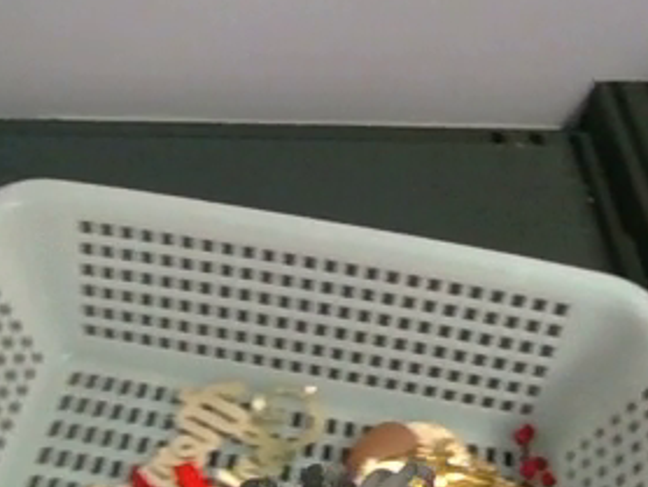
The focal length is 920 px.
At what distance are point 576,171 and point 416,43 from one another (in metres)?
0.148

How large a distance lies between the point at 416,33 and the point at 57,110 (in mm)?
280

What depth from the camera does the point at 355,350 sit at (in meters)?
0.485

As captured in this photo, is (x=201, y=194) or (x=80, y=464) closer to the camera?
(x=80, y=464)

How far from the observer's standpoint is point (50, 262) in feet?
1.536

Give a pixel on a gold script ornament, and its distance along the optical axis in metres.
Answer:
(224,427), 0.484 metres

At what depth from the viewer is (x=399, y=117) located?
0.724m

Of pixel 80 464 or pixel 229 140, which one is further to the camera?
pixel 229 140

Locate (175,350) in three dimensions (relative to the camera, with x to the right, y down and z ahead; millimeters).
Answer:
(-81, 58, 500)

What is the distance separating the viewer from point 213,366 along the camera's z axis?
50.2cm

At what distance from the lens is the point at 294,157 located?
0.634 metres

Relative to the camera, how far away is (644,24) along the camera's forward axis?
0.669 m

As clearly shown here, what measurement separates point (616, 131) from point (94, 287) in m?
0.400

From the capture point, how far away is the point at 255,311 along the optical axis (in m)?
0.478

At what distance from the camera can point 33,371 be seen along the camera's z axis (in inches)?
18.99

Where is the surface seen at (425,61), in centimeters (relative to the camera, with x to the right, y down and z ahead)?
(7.5, -13.6, 68.2)

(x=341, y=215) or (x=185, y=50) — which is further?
(x=185, y=50)

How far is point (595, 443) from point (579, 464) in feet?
0.050
